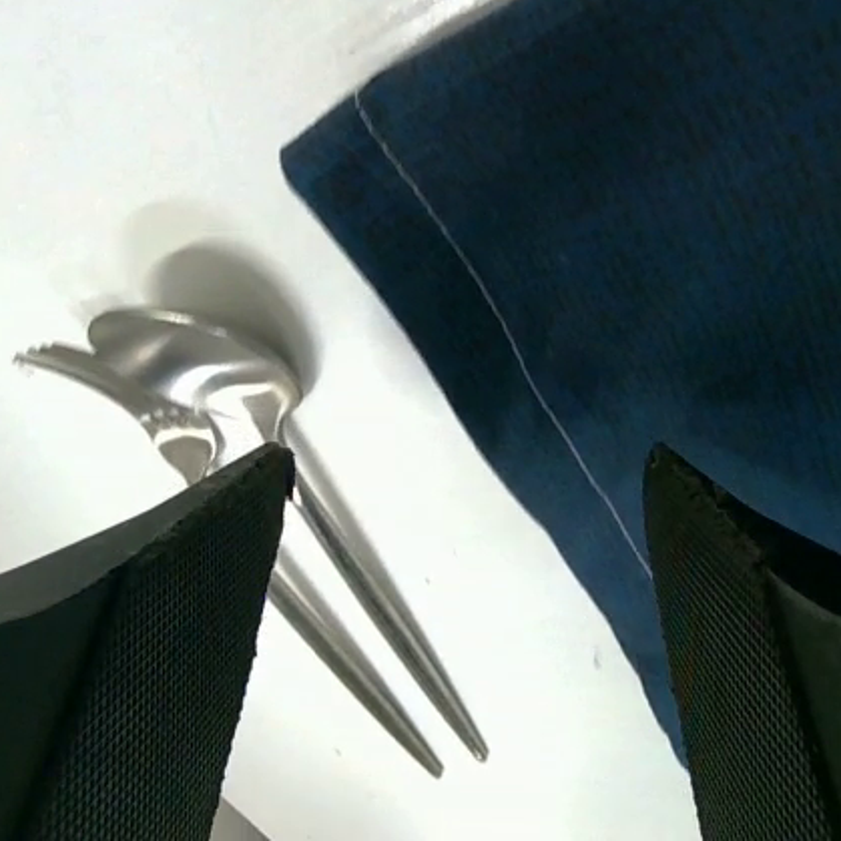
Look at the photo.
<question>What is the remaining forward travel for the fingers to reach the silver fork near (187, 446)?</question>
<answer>4.5 cm</answer>
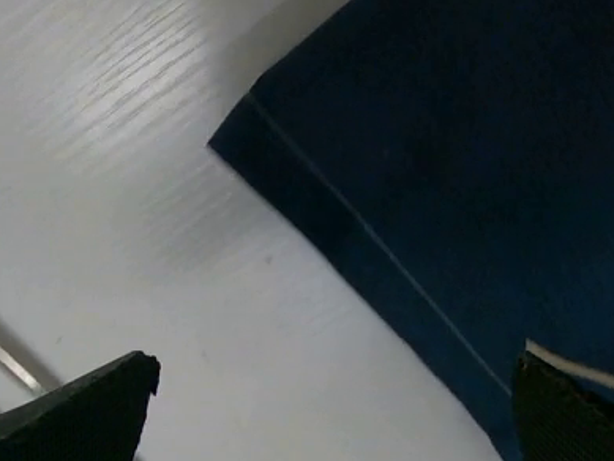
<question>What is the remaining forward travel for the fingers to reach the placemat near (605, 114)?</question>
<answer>7.4 cm</answer>
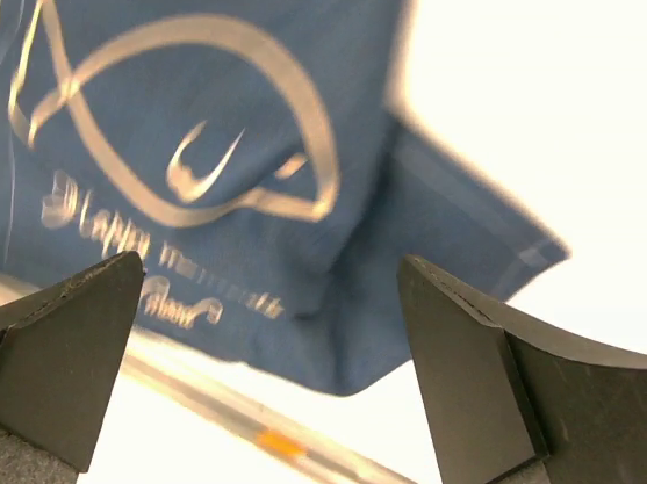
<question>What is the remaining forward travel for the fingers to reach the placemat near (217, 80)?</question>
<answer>15.1 cm</answer>
